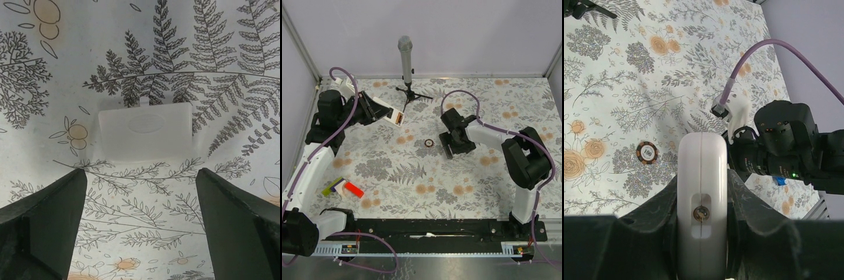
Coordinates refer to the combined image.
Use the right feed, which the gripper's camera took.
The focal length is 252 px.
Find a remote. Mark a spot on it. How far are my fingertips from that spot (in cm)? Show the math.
Where the fingertips would meet: pixel (709, 174), depth ≈ 14.9 cm
Remote: pixel (700, 160), depth ≈ 8.3 cm
Forward = object depth - fingertip depth = 8.3 - 14.9 = -6.6 cm
Right of the fingertips ≈ -0.2 cm
Down from the fingertips ≈ -1.3 cm
Straight-line distance = √(forward² + right² + down²) = √((-6.6)² + (-0.2)² + (-1.3)²) = 6.7 cm
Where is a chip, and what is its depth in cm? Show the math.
Location: (647, 152)
Edges: (638, 144), (654, 160)
Size in the image = √((654 - 638)² + (160 - 144)²) = 23 px
Real size ≈ 3.9 cm
Distance from the camera = focal length · real size / size in the image = 252 · 3.9 / 23 = 42.7 cm
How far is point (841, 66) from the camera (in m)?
0.77
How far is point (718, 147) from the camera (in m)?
0.09
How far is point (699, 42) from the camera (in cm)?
59.1
